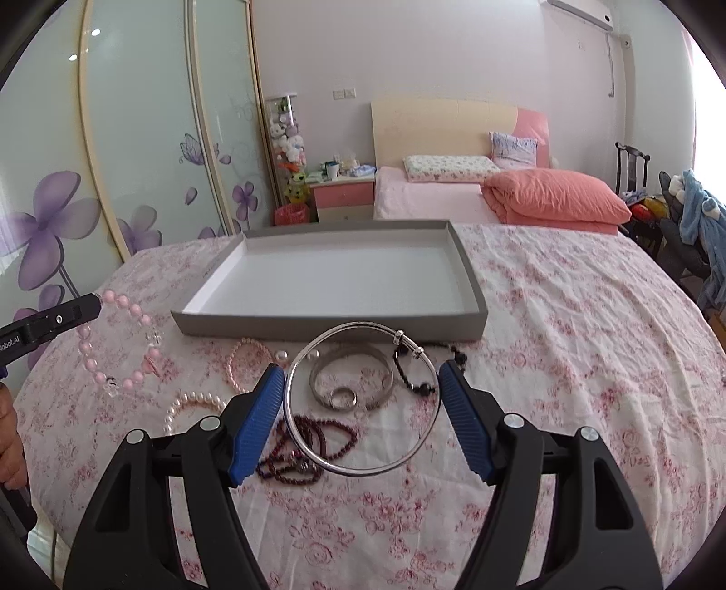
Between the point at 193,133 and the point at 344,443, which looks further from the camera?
the point at 193,133

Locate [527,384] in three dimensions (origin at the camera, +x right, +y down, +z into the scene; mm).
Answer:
(139, 75, 197)

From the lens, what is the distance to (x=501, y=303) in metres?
0.282

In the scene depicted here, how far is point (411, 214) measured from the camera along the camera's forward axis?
1.299 m

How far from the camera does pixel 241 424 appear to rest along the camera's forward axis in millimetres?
69

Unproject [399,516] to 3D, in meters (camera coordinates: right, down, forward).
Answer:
(0.023, 0.136, 0.132)

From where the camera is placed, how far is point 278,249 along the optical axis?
426mm

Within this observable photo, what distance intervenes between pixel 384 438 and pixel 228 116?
2.021 metres

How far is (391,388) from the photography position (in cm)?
20.9

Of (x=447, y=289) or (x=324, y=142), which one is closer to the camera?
(x=447, y=289)

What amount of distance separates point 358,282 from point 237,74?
6.989 ft

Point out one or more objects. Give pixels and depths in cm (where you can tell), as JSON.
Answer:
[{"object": "floral pink bedspread", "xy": [590, 341], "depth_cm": 21.5}, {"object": "black bead bracelet", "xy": [409, 368]}, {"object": "pale pink pearl bracelet", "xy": [241, 363]}, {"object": "dark red bead strand", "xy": [322, 437]}, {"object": "white pearl bracelet", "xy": [191, 406]}, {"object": "shallow grey tray", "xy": [327, 325]}]

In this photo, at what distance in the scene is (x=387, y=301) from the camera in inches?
11.83

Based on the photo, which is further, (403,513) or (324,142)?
(324,142)

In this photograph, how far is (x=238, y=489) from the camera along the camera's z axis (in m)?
0.148

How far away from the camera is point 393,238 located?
408mm

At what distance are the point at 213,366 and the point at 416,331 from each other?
0.200 metres

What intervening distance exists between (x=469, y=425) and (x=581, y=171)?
3.014 metres
